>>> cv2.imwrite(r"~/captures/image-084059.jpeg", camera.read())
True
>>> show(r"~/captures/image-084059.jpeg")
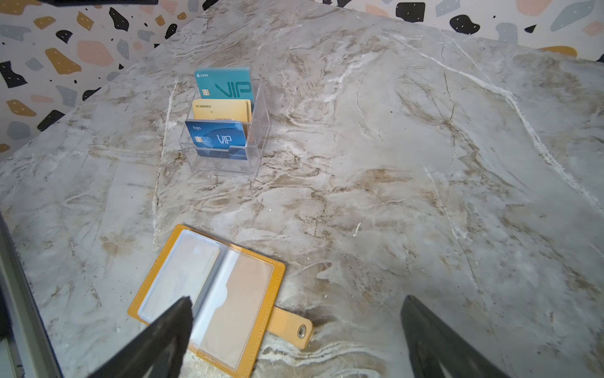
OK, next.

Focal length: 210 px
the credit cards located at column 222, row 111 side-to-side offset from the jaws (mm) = left: 101
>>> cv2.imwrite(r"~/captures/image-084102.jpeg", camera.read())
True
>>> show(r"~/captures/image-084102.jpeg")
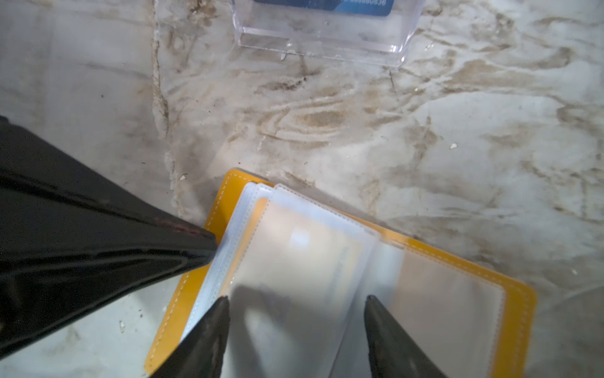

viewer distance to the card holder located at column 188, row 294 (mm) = 109
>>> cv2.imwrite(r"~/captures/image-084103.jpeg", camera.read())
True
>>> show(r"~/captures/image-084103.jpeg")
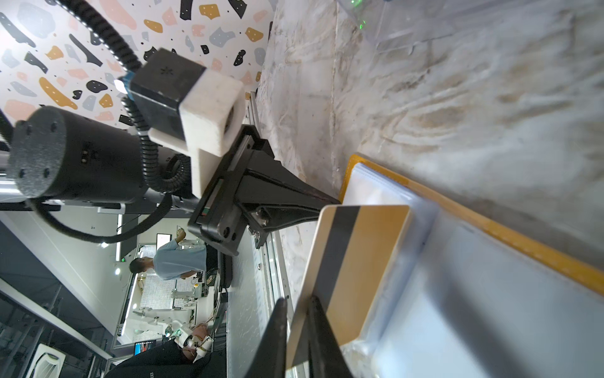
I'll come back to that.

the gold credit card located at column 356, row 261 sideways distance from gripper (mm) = right: 29
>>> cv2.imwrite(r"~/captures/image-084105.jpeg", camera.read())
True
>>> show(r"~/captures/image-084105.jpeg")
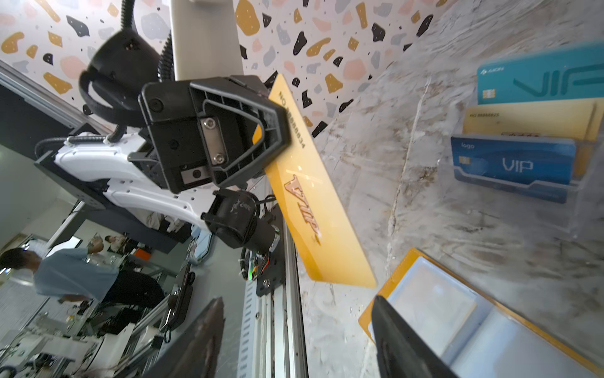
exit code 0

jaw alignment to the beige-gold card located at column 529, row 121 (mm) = right: 205; up: 52
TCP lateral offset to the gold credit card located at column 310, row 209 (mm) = right: 7
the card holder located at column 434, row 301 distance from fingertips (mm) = 175
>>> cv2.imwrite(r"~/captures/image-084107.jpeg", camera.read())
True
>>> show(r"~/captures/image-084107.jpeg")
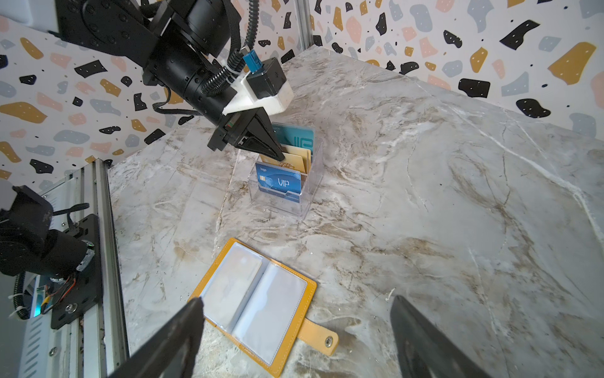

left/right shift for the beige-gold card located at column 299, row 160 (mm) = right: 7
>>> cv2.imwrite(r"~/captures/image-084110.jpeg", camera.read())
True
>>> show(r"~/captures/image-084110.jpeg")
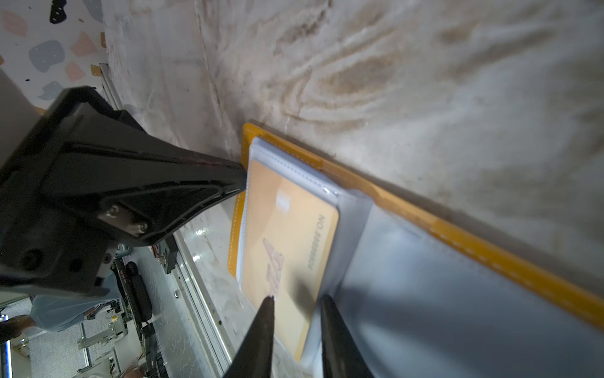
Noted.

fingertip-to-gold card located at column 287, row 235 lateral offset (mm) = left: 3
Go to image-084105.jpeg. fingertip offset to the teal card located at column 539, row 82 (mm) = right: 218; up: 80; forward: 144
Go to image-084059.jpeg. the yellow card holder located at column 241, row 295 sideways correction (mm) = left: 58
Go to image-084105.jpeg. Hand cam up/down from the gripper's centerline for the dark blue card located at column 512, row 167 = up
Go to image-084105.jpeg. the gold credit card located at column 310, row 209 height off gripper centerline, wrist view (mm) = up: 36
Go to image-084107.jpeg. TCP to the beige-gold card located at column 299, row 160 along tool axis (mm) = 263
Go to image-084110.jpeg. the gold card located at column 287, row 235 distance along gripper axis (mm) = 13
